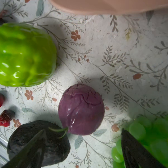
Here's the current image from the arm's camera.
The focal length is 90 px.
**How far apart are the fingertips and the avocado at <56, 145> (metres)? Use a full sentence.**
The gap from the gripper tips to the avocado at <56, 145> is around 0.058 m.

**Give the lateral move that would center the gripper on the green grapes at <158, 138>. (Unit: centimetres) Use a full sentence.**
For the fingers to line up with the green grapes at <158, 138>, the hand should shift 8.2 cm right.

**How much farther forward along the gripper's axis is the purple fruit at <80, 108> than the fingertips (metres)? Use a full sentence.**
The gripper's remaining advance to be level with the purple fruit at <80, 108> is 0.015 m.

